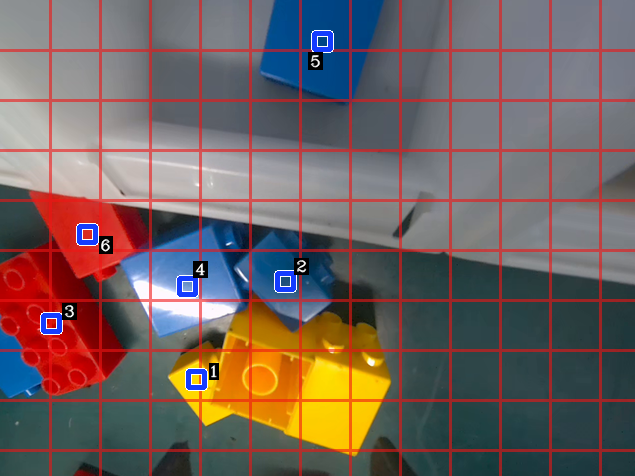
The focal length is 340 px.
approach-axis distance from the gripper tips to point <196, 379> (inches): 2
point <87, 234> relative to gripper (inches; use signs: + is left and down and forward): +3, -2, +3
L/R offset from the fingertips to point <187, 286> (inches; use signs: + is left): +1
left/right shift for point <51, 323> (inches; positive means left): +4
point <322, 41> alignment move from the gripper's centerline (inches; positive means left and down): -1, -4
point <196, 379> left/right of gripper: left
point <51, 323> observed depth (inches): 6
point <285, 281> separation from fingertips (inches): 2
